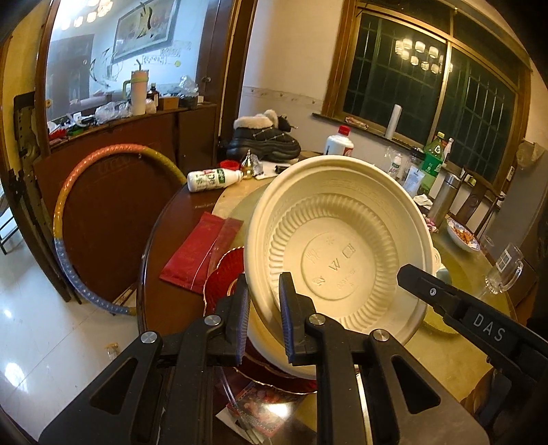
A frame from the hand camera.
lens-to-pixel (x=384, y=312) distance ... 14.1 centimeters
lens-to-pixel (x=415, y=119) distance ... 131.9 centimeters
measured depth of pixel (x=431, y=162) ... 63.2 centimeters
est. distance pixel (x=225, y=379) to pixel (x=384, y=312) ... 17.4 centimeters
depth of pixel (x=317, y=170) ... 14.4 centimeters
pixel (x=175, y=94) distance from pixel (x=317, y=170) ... 140.8 centimeters
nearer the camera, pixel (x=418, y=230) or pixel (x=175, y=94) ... Pixel (x=418, y=230)
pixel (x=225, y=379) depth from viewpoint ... 18.1 centimeters
